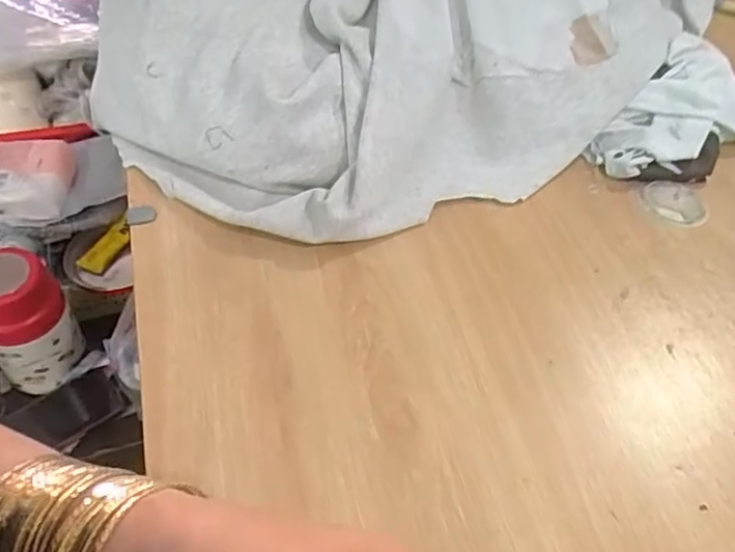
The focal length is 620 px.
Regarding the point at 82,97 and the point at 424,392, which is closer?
the point at 424,392

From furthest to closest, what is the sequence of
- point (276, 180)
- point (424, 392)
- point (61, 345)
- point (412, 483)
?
point (61, 345), point (276, 180), point (424, 392), point (412, 483)

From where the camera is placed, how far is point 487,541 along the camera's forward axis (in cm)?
38.7

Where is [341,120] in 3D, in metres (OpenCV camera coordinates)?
(-0.022, -0.135, 0.534)

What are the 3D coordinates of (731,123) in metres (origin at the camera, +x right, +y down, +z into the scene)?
(0.375, -0.157, 0.629)

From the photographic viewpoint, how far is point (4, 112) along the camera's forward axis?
0.93m

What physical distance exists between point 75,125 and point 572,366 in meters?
0.81

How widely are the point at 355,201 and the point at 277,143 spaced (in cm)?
8.5

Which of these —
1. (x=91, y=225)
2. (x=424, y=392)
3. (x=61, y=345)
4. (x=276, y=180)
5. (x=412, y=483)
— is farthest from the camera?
(x=91, y=225)

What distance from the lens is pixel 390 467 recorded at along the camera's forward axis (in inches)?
16.14

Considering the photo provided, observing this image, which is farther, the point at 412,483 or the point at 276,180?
the point at 276,180

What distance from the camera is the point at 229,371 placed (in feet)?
1.49

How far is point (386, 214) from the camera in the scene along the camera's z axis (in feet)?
1.74

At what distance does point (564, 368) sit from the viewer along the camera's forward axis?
0.46m

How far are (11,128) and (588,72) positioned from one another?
0.83m

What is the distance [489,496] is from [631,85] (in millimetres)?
453

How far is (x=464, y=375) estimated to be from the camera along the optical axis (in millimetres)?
456

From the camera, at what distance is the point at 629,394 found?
457mm

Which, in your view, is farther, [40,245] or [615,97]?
[40,245]

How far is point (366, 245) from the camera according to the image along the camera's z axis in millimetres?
530

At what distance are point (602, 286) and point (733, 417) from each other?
0.13m

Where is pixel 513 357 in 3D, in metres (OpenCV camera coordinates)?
(0.110, 0.061, 0.464)

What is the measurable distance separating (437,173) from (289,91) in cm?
15.3
